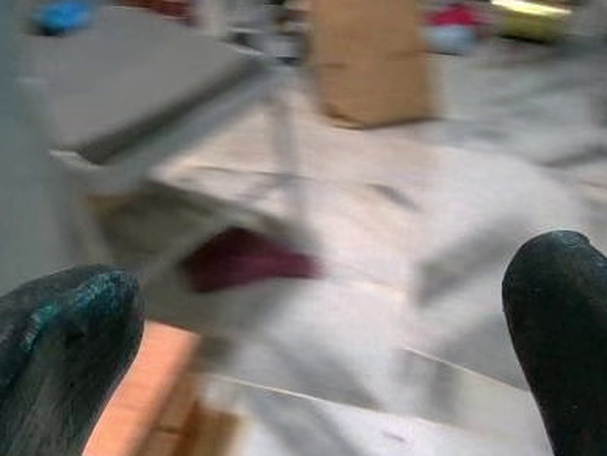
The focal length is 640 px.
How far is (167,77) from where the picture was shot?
0.887 metres

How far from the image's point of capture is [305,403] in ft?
3.067

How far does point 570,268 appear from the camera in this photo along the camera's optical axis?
0.090m

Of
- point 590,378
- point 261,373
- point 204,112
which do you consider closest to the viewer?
point 590,378

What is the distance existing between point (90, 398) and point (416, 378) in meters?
0.943

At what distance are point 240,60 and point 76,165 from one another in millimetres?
323

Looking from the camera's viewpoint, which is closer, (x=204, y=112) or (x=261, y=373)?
(x=204, y=112)

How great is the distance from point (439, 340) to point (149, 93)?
0.596 metres

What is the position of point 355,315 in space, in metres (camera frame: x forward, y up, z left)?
(1.071, -0.149, -0.086)

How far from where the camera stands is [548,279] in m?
0.093

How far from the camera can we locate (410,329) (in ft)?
3.462

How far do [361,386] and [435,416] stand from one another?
115mm

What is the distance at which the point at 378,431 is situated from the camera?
90.9cm

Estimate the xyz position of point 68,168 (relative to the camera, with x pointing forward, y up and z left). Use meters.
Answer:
(0.717, 0.069, 0.272)

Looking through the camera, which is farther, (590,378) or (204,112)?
(204,112)

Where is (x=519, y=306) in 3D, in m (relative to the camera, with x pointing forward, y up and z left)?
(0.101, -0.012, -0.034)

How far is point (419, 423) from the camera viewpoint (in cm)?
92.3

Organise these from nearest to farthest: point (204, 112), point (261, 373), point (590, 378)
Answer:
point (590, 378), point (204, 112), point (261, 373)

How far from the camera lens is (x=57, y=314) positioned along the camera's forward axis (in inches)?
2.86

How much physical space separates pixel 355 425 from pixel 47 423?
2.918 ft

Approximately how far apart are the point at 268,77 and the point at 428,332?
0.485 m

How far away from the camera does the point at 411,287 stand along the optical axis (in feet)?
3.712
